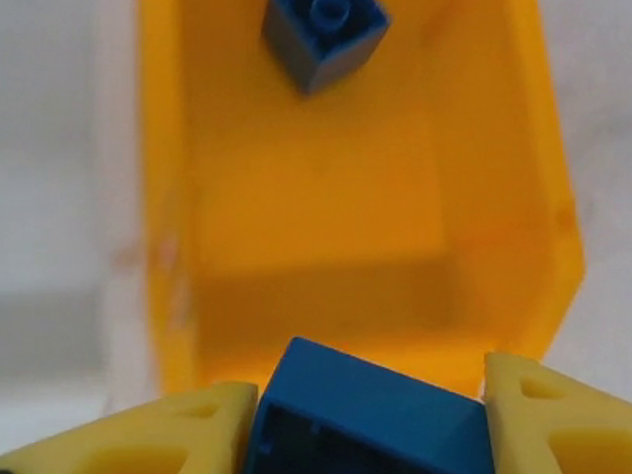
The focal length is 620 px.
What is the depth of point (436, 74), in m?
0.25
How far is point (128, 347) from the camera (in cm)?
15.0
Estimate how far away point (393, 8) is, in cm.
26.6
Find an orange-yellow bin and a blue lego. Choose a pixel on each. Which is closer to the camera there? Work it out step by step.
Orange-yellow bin: at (384, 216), depth ≈ 24.5 cm
Blue lego: at (324, 22), depth ≈ 21.7 cm
Compare the depths: 21.7 < 24.5
Closer to the camera: blue lego
